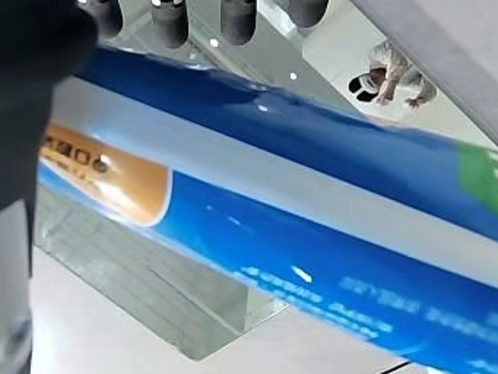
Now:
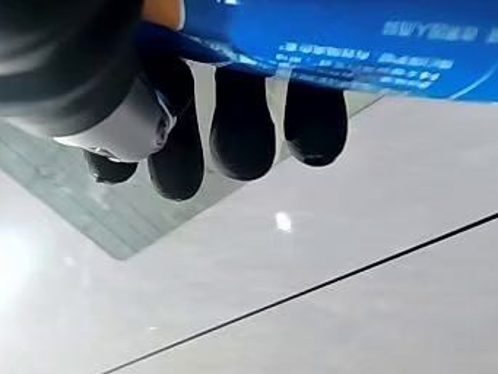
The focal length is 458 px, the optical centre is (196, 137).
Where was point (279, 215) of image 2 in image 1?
hidden
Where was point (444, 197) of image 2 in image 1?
hidden
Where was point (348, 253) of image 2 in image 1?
hidden
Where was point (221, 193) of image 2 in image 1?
hidden
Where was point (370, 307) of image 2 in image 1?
out of view
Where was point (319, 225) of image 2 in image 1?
hidden
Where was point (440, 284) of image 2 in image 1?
hidden
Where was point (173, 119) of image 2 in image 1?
on the gripper
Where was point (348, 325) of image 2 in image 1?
out of view
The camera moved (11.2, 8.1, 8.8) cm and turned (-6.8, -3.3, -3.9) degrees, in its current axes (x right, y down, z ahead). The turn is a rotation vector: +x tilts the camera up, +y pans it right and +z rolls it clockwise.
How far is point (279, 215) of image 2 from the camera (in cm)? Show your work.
In image 1: hidden, so can't triangulate
Estimated depth ≈ 54.6 cm
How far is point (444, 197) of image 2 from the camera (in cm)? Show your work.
In image 1: hidden, so can't triangulate
Estimated depth ≈ 48.5 cm
